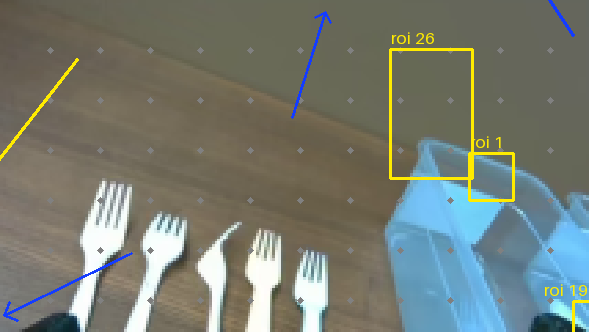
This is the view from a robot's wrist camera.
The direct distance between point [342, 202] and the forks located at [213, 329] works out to 21.5 cm.
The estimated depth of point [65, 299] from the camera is 27.9 cm.
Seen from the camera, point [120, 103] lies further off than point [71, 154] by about 9.2 cm.
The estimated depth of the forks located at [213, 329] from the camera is 29.3 cm.
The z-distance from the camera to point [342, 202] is 47.3 cm.
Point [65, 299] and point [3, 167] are 13.2 cm apart.
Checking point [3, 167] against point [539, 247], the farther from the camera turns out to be point [539, 247].
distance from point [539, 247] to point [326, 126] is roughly 29.0 cm
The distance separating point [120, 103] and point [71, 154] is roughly 10.6 cm.
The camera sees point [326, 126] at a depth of 60.8 cm.
